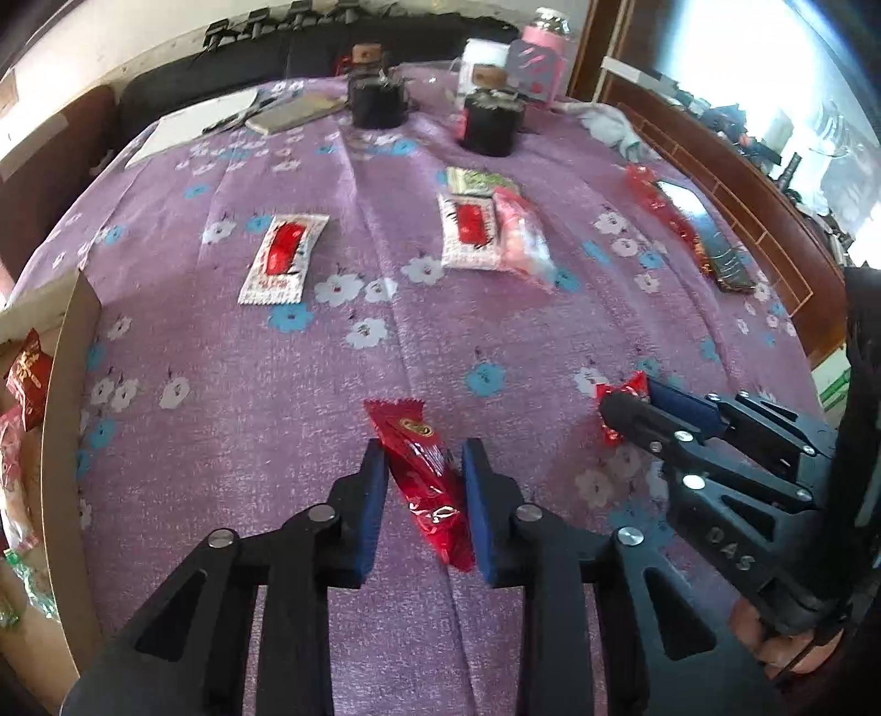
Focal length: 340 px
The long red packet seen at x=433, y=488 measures 20 mm across.
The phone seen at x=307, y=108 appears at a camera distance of 321 mm.
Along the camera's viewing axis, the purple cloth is 136 mm out.
